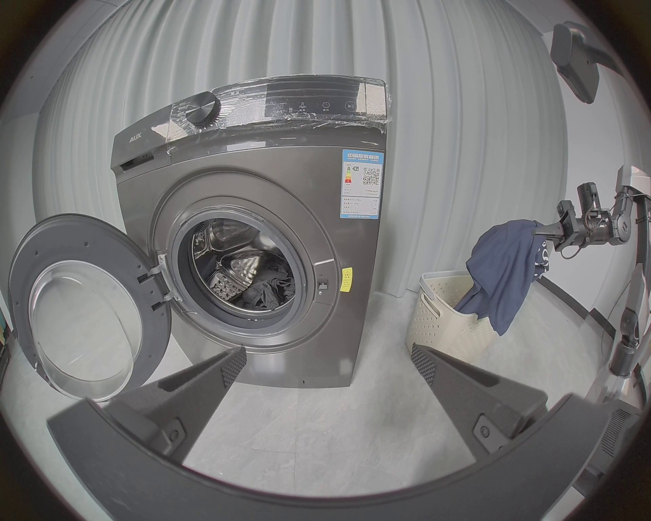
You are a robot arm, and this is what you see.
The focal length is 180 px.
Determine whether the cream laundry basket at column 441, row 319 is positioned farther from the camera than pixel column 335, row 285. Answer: Yes
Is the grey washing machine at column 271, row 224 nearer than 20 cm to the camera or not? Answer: No
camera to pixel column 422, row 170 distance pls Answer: Approximately 72.6 cm
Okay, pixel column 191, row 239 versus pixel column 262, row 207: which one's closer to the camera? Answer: Pixel column 262, row 207
